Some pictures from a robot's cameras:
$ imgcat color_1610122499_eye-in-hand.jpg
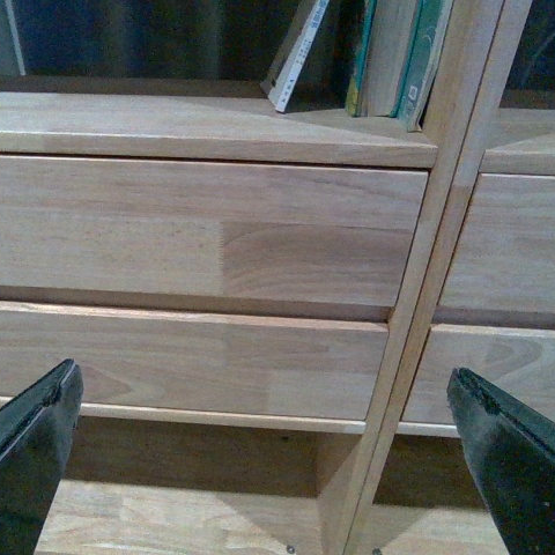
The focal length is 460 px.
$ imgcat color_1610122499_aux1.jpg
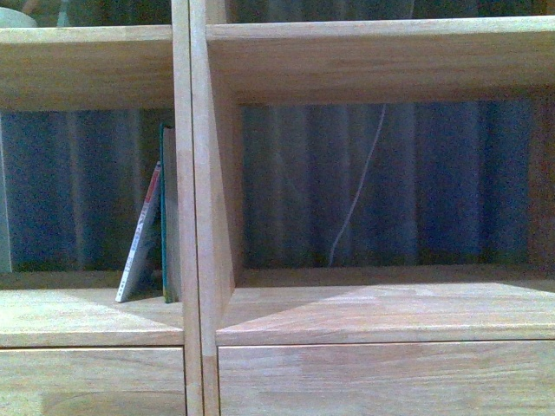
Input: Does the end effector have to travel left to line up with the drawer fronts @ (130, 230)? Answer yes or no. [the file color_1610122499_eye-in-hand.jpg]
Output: yes
